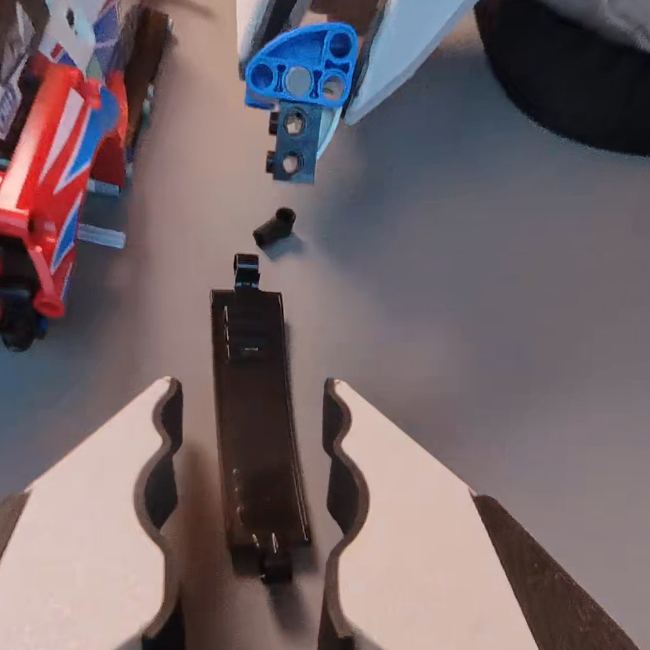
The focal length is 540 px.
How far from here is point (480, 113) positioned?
28.3 cm

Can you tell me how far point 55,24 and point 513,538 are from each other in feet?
0.559

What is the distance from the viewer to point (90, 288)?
6.75 inches

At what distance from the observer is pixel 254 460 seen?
0.498 ft

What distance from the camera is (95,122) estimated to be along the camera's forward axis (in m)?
0.154

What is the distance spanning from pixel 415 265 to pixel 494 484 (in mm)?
87

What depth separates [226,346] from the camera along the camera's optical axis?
0.560ft

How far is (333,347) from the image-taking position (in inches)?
7.45

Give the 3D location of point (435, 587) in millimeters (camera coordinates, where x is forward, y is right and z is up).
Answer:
(73, 16, -38)

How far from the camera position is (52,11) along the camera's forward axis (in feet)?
0.523

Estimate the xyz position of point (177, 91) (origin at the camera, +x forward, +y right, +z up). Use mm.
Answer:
(231, -60, 88)

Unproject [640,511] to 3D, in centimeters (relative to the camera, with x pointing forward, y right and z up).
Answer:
(19.2, 10.7, -6.7)

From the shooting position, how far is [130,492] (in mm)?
86

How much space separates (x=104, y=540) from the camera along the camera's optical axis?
75 mm
